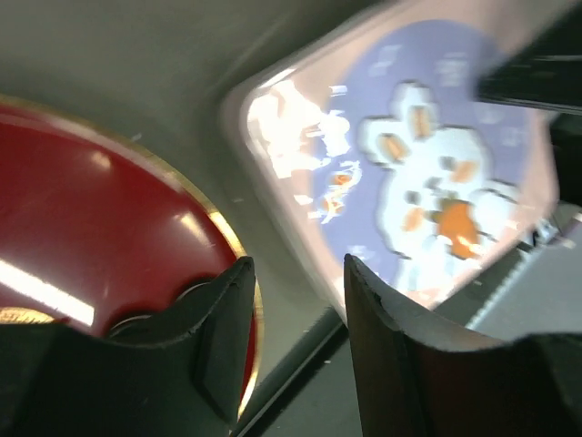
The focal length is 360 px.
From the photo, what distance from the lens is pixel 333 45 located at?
0.555 ft

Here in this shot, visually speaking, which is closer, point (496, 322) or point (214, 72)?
point (214, 72)

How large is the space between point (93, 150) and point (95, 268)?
70 mm

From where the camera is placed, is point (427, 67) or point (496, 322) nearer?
point (427, 67)

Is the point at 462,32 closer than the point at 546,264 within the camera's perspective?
Yes

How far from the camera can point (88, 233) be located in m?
0.204

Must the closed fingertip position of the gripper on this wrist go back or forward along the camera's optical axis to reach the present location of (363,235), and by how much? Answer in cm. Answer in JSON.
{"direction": "forward", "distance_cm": 6.2}

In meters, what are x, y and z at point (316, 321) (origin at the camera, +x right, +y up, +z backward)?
(0.018, -0.085, -0.296)

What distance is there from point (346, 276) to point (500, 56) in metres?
0.170

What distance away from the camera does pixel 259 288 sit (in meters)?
0.263

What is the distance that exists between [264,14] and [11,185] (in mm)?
168

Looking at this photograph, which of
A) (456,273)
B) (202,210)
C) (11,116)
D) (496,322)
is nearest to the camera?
(11,116)

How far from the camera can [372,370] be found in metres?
0.092

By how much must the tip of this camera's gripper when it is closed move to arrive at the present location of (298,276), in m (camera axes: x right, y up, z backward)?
(0.001, -0.025, -0.124)

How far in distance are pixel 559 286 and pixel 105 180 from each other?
488 mm

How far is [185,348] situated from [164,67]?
7.05 inches

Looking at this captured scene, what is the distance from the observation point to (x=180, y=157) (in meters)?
0.215

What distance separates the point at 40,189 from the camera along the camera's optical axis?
7.42 inches

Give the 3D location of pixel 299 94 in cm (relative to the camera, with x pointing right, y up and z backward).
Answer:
(0.2, 5.9, -16.9)

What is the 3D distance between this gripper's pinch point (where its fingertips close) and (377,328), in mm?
68

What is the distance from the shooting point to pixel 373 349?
9.1cm

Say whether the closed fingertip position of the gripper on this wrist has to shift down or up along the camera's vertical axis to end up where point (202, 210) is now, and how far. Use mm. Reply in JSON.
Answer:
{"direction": "up", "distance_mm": 24}

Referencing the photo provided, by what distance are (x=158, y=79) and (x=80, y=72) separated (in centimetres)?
3.8

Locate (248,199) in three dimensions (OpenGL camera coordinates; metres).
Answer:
(-0.032, 0.013, -0.240)

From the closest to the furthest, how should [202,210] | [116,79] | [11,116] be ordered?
[11,116] → [116,79] → [202,210]

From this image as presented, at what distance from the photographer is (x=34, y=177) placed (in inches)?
7.30

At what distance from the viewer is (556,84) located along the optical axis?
0.177 m
